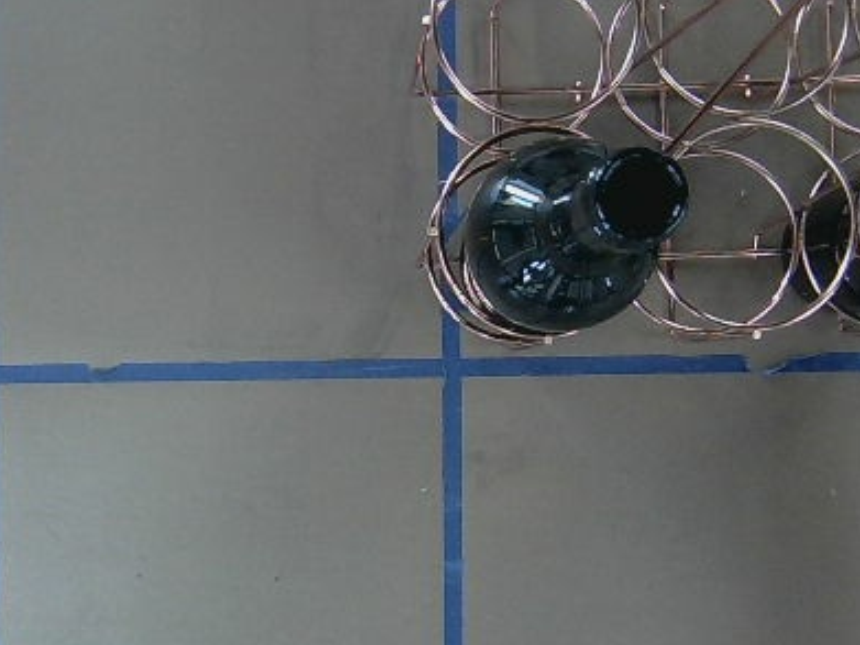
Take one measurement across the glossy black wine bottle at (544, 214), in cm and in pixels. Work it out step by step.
True size ≈ 6.9 cm
Edges: (486, 181), (650, 275)
Size in the image = √((650 − 486)² + (275 − 181)²) = 189 px
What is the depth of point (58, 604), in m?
0.534
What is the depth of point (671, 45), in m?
0.531
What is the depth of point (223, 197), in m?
0.532
